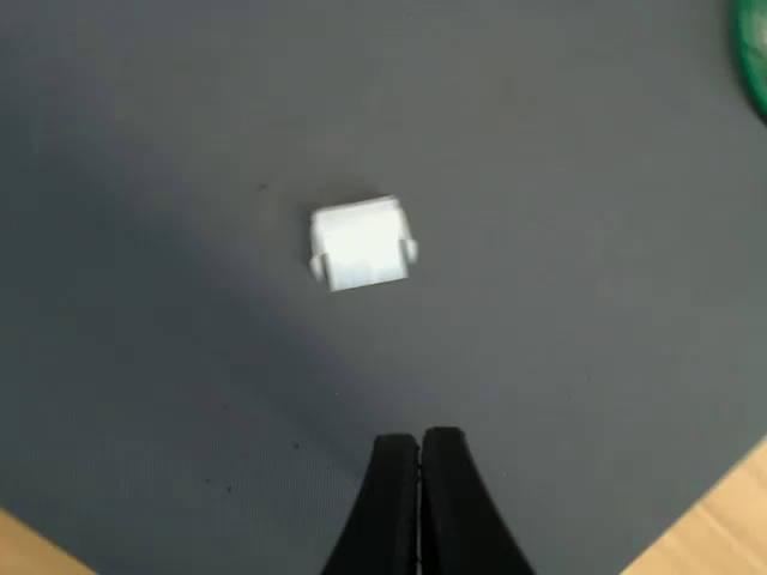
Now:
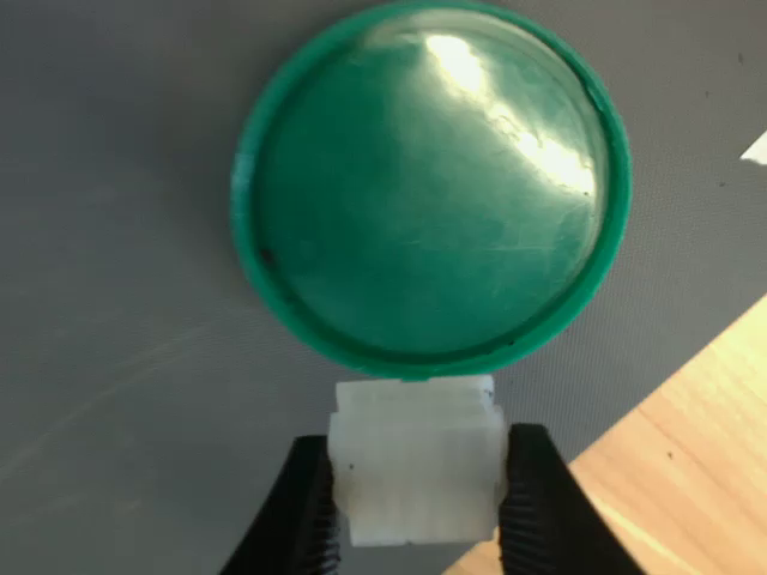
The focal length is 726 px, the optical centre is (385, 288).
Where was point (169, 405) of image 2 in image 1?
[646, 195]
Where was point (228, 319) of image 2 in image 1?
[701, 122]
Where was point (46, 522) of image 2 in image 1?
[531, 300]
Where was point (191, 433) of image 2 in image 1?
[656, 221]
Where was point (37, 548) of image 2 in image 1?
[518, 325]
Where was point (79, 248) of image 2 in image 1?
[612, 57]
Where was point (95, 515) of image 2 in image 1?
[569, 295]
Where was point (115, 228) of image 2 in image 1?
[640, 42]
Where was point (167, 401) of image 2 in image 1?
[645, 192]
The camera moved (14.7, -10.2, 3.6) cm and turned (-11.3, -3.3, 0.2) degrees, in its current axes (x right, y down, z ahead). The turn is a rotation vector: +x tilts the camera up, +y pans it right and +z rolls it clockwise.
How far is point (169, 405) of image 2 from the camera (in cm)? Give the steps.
In image 1: (646, 195)
Lens distortion: small
With the camera's turn undone = (646, 195) rotated by (11.3, 3.3, -0.2) degrees = (708, 38)
Disparity in x = 708 - 169 = 539 px
Pixels from centre = 708 - 385 = 323 px
Depth = (focal length * move right - pixels from centre * move ahead) / disparity = (726 * 14.7 - 323 * 3.6) / 539 = (10672.2 - 1162.8) / 539 = 9509.4 / 539 = 17.6 cm
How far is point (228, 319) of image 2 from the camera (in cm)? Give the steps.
In image 1: (701, 122)
Lens distortion: small
With the camera's turn undone = (701, 122) rotated by (11.3, 3.3, -0.2) degrees = (776, -47)
Disparity in x = 776 - 228 = 548 px
Pixels from centre = 776 - 385 = 391 px
Depth = (focal length * move right - pixels from centre * move ahead) / disparity = (726 * 14.7 - 391 * 3.6) / 548 = (10672.2 - 1407.6) / 548 = 9264.6 / 548 = 16.9 cm
